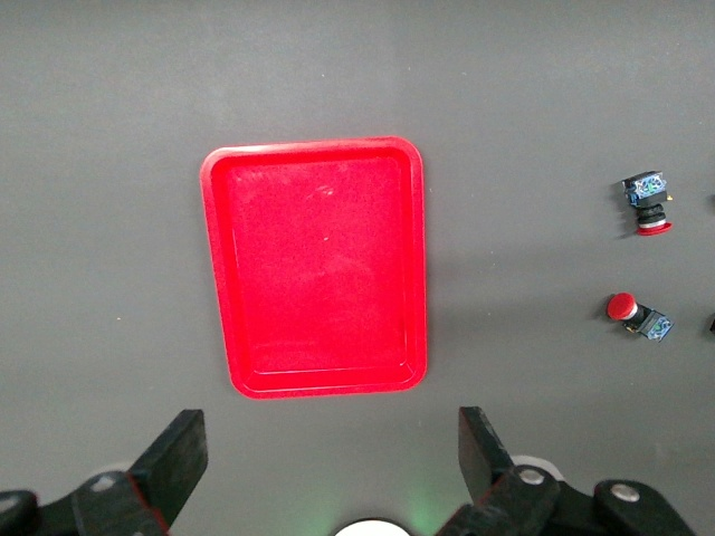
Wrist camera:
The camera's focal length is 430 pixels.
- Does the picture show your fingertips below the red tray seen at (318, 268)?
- Yes.
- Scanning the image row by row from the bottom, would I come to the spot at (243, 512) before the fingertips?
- Yes.
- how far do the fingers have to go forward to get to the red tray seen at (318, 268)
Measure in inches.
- About 16.2 in.
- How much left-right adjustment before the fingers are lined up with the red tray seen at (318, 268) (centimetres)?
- Left by 4.6 cm.
